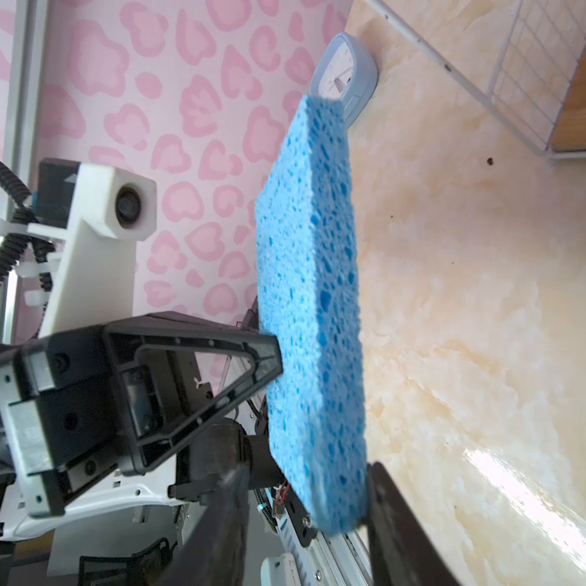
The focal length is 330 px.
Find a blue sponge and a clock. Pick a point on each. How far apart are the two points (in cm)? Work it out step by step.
Blue sponge: at (308, 269), depth ≈ 10.0 cm
Clock: at (344, 80), depth ≈ 42.8 cm
Offset across the image ≈ 25.9 cm
Depth offset = 42.8 - 10.0 = 32.8 cm
Total distance = sqrt(offset across the image^2 + depth offset^2) = sqrt(25.9^2 + 32.8^2) = 41.8 cm
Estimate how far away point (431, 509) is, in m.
0.27
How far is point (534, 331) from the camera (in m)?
0.23
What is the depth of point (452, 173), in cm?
30.3
